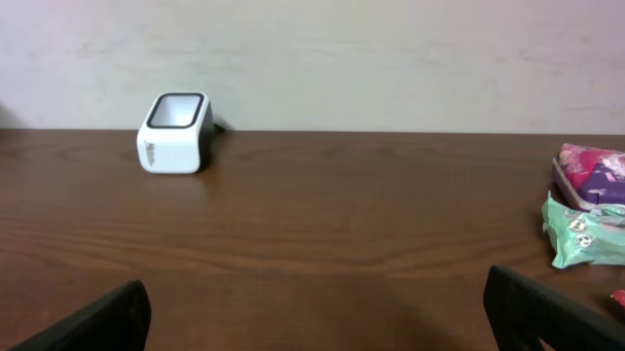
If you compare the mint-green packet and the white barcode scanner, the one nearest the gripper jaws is the mint-green packet.
